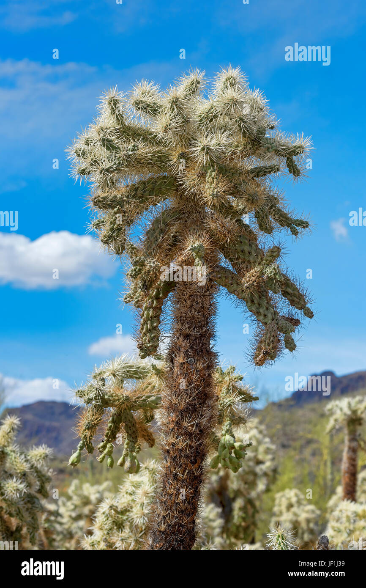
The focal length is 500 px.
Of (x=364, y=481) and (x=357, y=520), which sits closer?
(x=357, y=520)

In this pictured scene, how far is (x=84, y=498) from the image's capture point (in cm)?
1216

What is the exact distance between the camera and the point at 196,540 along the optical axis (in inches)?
163

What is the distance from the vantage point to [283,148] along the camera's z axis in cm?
417

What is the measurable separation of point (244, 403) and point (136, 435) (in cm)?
104

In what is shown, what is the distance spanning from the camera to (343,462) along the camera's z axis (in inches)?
470

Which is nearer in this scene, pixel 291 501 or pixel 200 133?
pixel 200 133

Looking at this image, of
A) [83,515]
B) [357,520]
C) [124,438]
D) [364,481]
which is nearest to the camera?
[124,438]

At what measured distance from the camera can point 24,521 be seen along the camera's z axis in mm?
7738

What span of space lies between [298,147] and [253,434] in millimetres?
10206

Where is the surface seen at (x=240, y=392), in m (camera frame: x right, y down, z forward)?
(0.53, 0.91, 4.65)

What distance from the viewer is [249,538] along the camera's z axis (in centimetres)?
1284

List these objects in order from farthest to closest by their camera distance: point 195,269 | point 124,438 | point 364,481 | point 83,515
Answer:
point 364,481 > point 83,515 > point 124,438 > point 195,269

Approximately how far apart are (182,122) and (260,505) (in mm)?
14191

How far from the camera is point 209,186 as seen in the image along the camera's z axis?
12.4ft

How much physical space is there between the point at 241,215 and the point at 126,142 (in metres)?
1.11

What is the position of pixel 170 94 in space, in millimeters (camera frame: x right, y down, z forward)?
(-101, -1565, 3959)

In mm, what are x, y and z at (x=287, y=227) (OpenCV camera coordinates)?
(884, -559, 4250)

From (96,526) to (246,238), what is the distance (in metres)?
4.35

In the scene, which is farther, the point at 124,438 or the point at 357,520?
the point at 357,520

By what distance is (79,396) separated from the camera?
4.43m

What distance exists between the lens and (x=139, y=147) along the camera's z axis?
13.1 feet

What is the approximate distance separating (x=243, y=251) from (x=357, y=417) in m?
9.24
